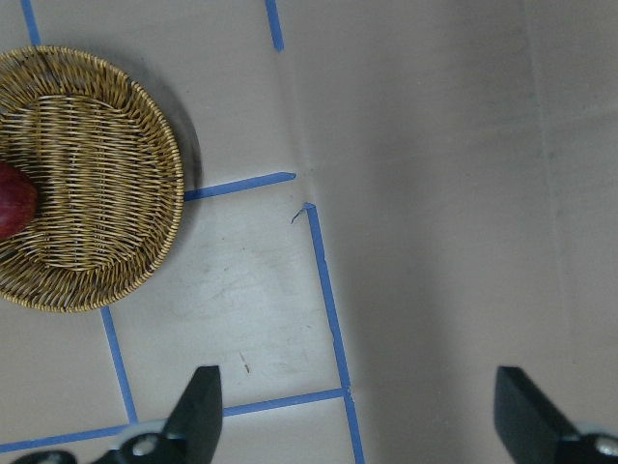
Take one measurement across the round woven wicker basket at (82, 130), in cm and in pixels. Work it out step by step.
True span ~ 23.8 cm
Edges: (91, 56), (91, 308)
Span in pixels = 308 - 56 = 252 px
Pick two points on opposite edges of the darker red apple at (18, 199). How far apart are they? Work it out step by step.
True span ~ 6.0 cm
Edges: (18, 170), (18, 232)
Span in pixels = 232 - 170 = 62 px
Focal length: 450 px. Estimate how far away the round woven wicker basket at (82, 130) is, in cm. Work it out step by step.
Distance = focal length * true span / span in pixels = 450 * 23.8 / 252 = 42.5 cm
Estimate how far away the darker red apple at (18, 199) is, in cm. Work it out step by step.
Distance = focal length * true span / span in pixels = 450 * 6.0 / 62 = 43.5 cm
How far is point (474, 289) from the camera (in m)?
0.466
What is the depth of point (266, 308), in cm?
47.4
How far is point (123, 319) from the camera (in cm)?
48.0
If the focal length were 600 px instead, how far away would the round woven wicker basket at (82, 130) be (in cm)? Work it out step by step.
Distance = focal length * true span / span in pixels = 600 * 23.8 / 252 = 56.7 cm
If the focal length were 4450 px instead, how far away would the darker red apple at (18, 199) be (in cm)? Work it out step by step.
Distance = focal length * true span / span in pixels = 4450 * 6.0 / 62 = 430.6 cm
